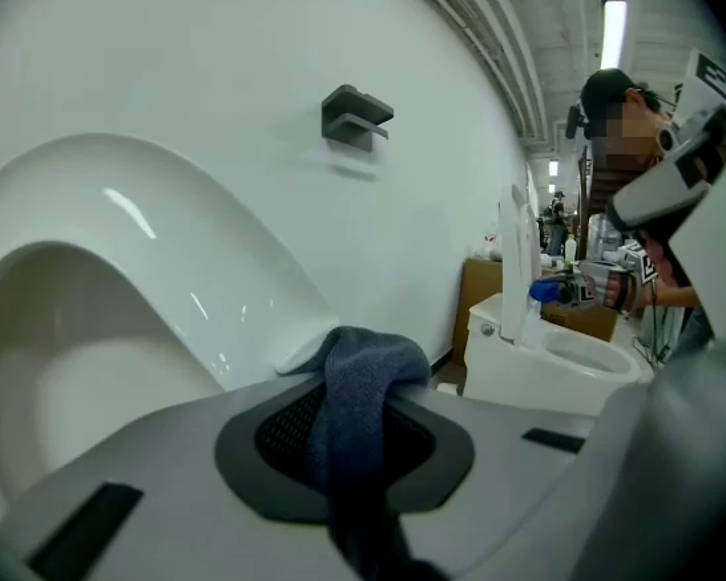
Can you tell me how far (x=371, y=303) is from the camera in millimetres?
617

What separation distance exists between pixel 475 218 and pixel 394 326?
887 mm

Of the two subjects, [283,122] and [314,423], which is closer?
[314,423]

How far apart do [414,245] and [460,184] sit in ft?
1.759

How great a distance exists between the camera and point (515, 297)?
576 millimetres

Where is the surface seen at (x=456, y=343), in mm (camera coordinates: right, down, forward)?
(565, 321, 1157)

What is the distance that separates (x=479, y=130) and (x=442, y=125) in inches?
26.17

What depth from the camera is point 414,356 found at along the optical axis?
0.343 ft

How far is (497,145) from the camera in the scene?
4.671 ft

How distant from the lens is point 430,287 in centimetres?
84.8

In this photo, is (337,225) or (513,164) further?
(513,164)

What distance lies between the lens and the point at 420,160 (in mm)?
655

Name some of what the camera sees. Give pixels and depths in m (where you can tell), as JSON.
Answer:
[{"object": "cloth", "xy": [359, 399], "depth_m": 0.089}, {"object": "bowl", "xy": [59, 354]}]

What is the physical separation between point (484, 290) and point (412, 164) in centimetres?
74.8

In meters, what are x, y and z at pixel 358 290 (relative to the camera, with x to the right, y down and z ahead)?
(-0.013, 0.000, 0.567)

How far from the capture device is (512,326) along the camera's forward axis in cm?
59.0

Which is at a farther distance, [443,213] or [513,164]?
[513,164]

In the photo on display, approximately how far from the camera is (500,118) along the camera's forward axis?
1.559 m
